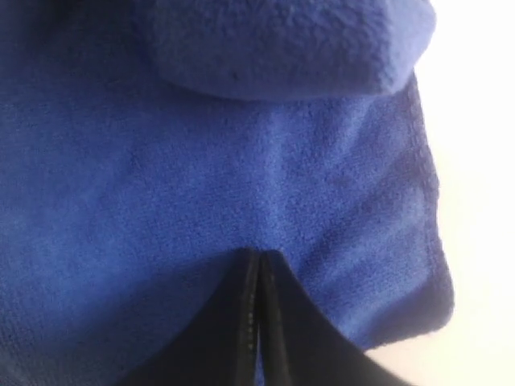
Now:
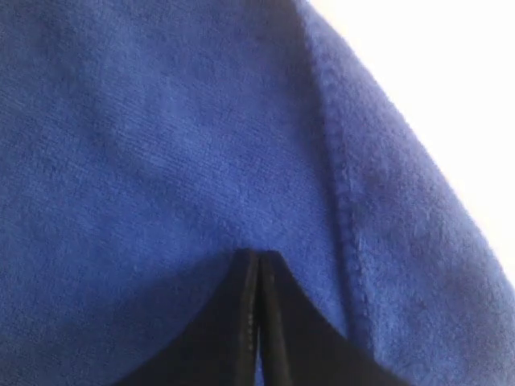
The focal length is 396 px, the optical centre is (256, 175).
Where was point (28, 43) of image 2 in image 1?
out of view
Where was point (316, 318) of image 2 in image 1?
on the gripper
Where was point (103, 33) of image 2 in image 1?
out of view
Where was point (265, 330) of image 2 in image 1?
on the gripper
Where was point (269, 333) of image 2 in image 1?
on the gripper
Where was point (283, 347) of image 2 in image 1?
on the gripper
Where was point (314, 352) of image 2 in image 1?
on the gripper
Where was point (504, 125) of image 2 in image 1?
out of view
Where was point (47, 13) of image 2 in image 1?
out of view
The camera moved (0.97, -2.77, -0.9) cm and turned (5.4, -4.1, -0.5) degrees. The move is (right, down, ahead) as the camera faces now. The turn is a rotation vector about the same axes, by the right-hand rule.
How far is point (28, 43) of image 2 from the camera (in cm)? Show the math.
In image 1: out of view, so can't triangulate
Estimated depth ≈ 11.0 cm
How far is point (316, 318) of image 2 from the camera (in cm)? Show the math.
In image 1: it moves with the camera, so can't triangulate
Estimated depth ≈ 8.1 cm
